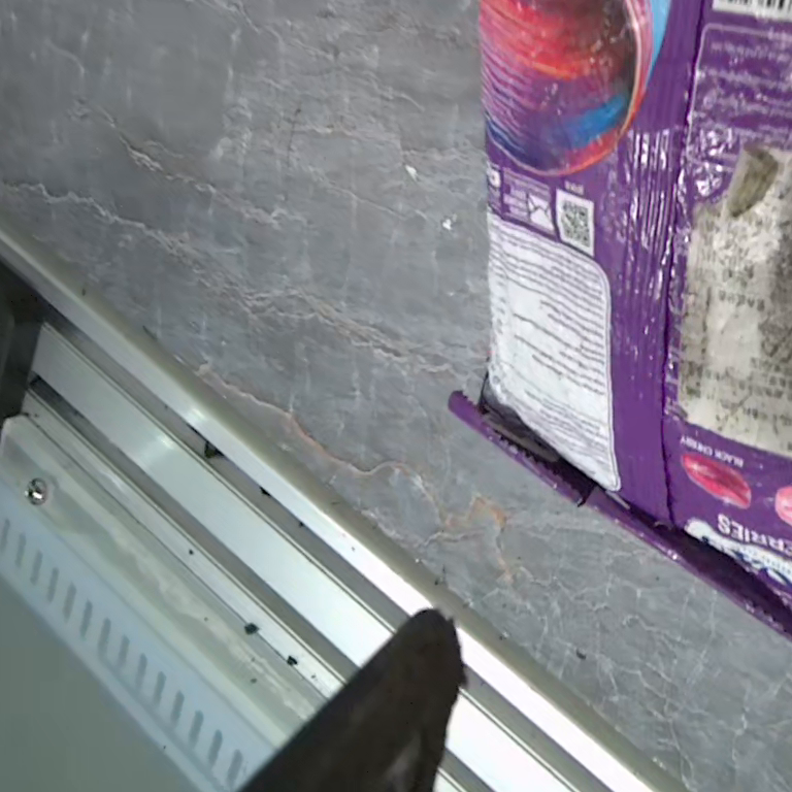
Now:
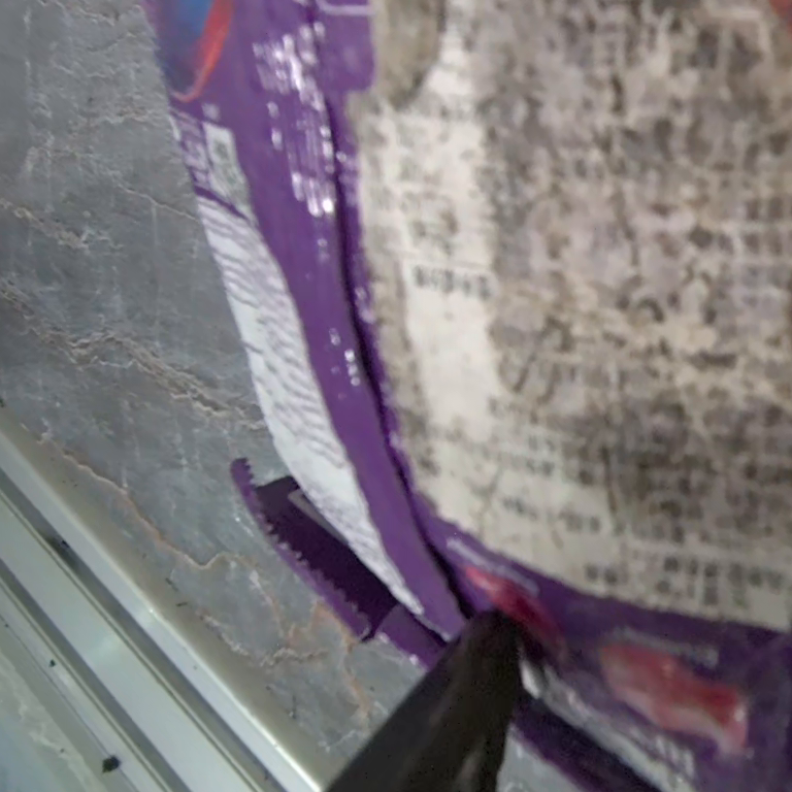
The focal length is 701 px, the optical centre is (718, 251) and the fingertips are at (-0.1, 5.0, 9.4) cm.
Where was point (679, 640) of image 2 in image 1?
out of view
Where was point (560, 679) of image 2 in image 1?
[730, 518]
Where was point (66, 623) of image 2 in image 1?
[211, 519]
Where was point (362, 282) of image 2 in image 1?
[678, 293]
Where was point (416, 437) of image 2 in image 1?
[690, 377]
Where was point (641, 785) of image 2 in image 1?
[764, 582]
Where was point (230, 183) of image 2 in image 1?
[573, 226]
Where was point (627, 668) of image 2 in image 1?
out of view
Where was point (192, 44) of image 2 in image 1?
[568, 149]
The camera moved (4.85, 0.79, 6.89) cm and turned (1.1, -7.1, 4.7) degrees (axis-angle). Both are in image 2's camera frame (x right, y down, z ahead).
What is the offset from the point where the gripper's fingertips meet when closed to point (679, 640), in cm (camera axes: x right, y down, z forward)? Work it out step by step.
In image 1: out of view, so can't triangulate
Depth ≈ 7.1 cm
Right of the camera ≈ -0.4 cm
Down from the camera ≈ 3.7 cm
Offset = (right, down, depth) − fingertips = (-0.4, 3.7, 7.1) − (-0.1, 5.0, 9.4) = (-0.3, -1.3, -2.3) cm
Between the fingers? no
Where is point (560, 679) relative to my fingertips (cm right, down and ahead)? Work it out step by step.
In image 1: (730, 518)
Lens distortion: small
With the camera's turn undone = (730, 518) rotated by (-1.1, 7.1, -4.7) degrees = (841, 531)
Parallax in x = 841 − 560 = 281 px
Pixels from centre = 841 − 718 = 123 px
Depth = (focal length × move right − pixels from centre × move ahead) / parallax = (701 × 4.85 − 123 × 6.89) / 281 = (3399.85 − 847.47) / 281 = 2552.38 / 281 = 9.1 cm
Right of the camera ≈ -2.1 cm
Down from the camera ≈ 5.2 cm
Offset = (right, down, depth) − fingertips = (-2.1, 5.2, 9.1) − (-0.1, 5.0, 9.4) = (-2.0, 0.2, -0.3) cm
Between the fingers? yes
